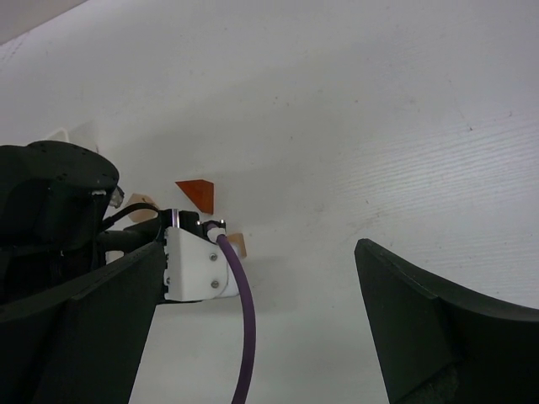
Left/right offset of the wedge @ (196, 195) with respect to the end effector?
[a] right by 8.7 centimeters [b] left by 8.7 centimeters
b

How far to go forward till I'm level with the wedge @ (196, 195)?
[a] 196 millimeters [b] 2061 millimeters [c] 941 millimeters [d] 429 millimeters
a

